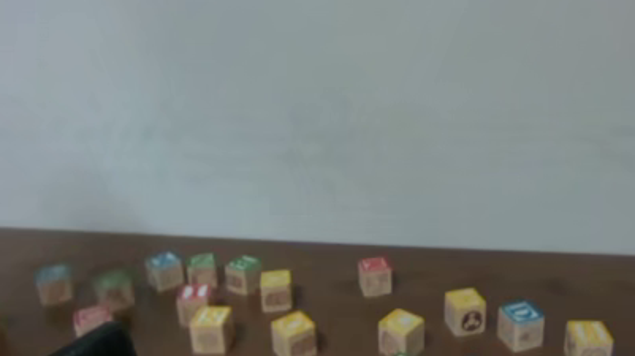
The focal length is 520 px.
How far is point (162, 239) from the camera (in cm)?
70.7
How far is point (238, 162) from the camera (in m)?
0.667
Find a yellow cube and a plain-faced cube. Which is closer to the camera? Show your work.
Yellow cube: at (463, 301), depth ≈ 48.4 cm
Plain-faced cube: at (586, 336), depth ≈ 43.1 cm
Comparison: 43.1 < 48.4
Closer to the camera: plain-faced cube
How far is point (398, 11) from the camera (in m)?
0.584
